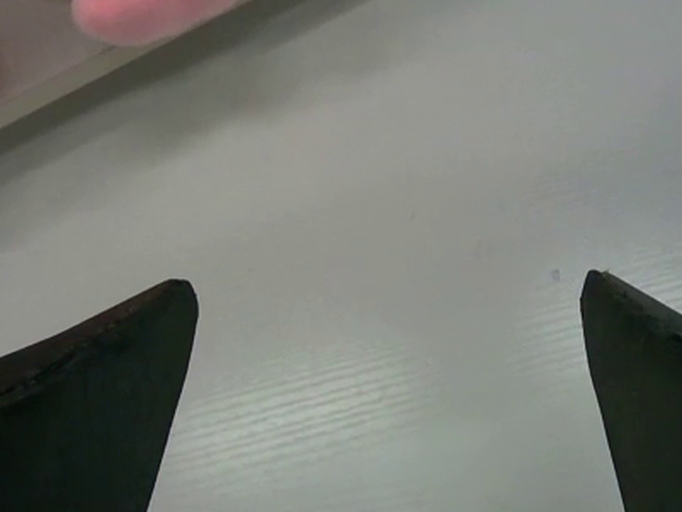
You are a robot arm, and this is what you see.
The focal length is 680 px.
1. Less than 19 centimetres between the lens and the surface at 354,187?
no
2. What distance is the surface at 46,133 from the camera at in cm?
44.6 centimetres or so.
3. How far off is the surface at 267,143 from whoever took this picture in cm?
39.9 centimetres, roughly.
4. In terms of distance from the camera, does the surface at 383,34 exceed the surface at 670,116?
yes
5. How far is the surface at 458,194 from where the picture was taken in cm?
It's 35.8 centimetres away.
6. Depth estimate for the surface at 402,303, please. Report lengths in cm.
35.2 centimetres, roughly.
